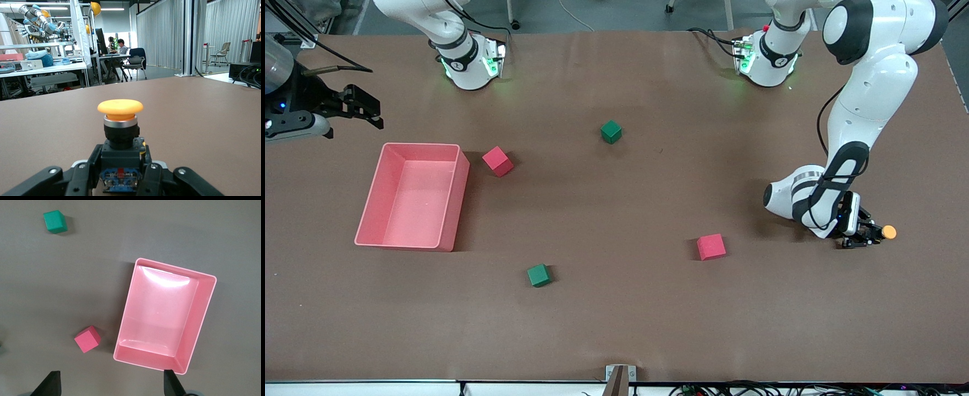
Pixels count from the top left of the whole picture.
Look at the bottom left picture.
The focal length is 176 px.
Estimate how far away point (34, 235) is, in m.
0.576
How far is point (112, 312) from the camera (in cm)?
62.1
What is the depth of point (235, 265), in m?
0.581
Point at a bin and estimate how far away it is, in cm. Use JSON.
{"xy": [164, 322], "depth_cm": 62.3}
